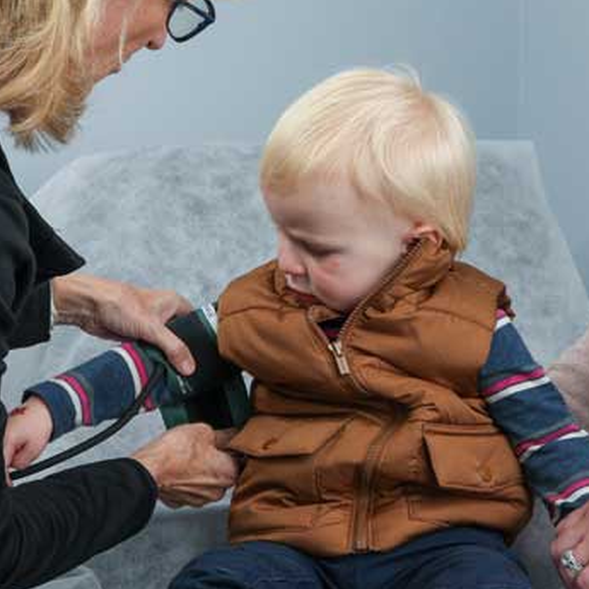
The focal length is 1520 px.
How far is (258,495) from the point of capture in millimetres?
1647

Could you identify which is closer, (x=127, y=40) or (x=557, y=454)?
(x=127, y=40)

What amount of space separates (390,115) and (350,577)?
483 mm

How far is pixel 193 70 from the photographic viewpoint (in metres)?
2.71

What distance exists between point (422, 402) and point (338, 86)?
0.34 m

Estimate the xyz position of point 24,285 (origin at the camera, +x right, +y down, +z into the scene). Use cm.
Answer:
(-20, -1, 112)

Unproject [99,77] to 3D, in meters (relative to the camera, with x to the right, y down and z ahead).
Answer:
(-0.15, -0.17, 1.23)

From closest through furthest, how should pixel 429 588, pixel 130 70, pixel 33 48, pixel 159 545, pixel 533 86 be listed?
pixel 33 48
pixel 429 588
pixel 159 545
pixel 130 70
pixel 533 86

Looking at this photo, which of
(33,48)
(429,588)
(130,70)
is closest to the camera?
(33,48)

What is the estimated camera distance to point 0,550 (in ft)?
3.86

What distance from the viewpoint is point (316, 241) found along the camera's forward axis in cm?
160

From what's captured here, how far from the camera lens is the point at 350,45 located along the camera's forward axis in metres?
2.92

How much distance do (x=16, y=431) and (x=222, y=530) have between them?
349 millimetres

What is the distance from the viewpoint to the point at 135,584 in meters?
1.75

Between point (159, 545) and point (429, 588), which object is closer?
point (429, 588)

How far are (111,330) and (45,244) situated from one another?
0.52 m

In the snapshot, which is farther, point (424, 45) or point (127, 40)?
point (424, 45)

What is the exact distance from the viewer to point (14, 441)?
1.58 metres

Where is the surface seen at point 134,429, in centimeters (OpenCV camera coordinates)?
(-21, 18, 199)

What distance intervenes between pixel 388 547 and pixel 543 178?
1690 mm

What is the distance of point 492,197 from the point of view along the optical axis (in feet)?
7.46

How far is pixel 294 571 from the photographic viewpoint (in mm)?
1561

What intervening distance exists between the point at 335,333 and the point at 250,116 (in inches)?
47.7
